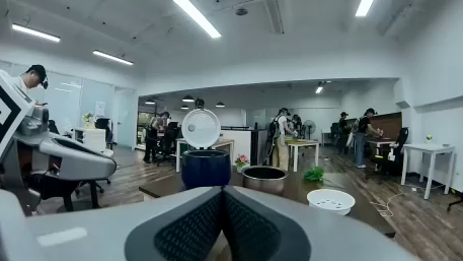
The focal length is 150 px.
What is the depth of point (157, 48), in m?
4.735
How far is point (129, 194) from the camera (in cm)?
193.4
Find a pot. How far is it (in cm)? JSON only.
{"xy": [204, 167], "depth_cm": 74.6}
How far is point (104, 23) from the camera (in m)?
3.254
